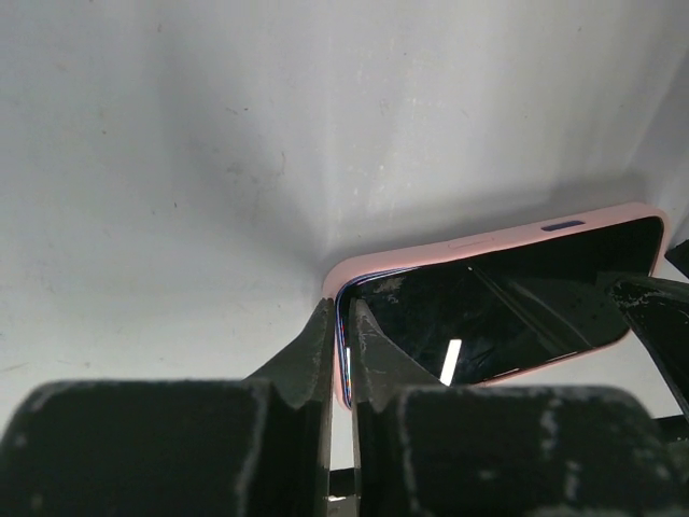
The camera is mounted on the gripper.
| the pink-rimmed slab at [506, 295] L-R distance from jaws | right by 7 cm |
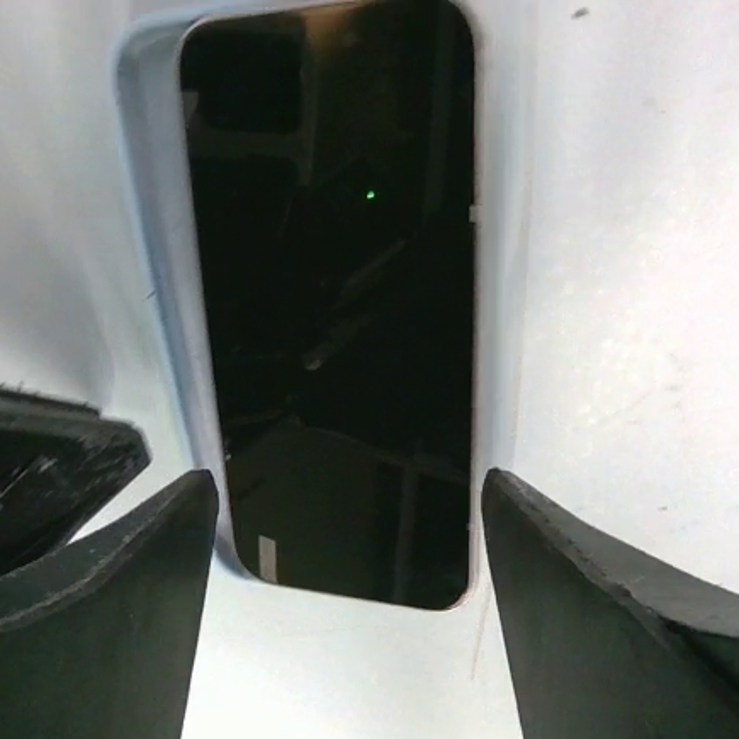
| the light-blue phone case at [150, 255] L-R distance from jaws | left by 5 cm |
